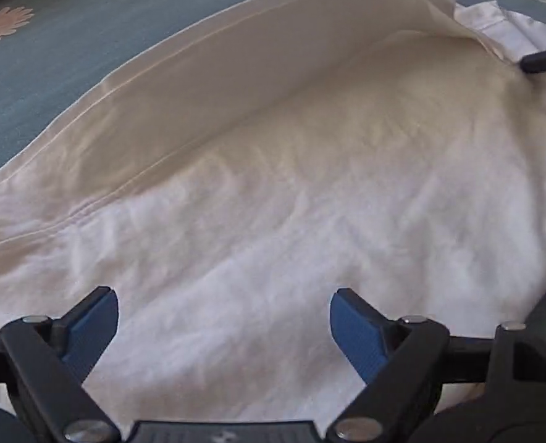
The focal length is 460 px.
sensor-to-surface at (x=457, y=175) distance:
8.7 inches
measured distance the surface at (x=445, y=35) to the surface at (x=489, y=243):
5.8 inches
the surface at (x=188, y=19) camera distance:
15.0 inches
the surface at (x=489, y=243) camera range:
7.7 inches
